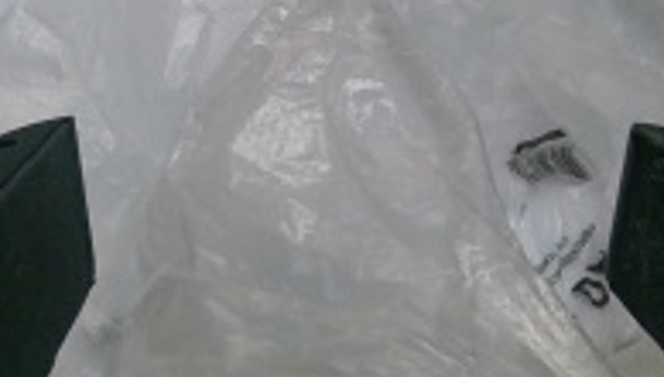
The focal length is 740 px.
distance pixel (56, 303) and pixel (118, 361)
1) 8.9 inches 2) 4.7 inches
2)

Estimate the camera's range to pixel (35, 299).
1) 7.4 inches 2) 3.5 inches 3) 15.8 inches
2)

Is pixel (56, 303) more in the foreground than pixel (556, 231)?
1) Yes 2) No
1)

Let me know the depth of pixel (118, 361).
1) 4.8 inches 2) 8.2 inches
2)

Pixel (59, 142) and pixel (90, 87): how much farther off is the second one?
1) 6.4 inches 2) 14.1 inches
1)

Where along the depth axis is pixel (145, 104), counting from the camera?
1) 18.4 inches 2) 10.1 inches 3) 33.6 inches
2)

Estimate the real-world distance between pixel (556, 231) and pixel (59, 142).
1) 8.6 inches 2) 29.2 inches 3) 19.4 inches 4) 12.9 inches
1)

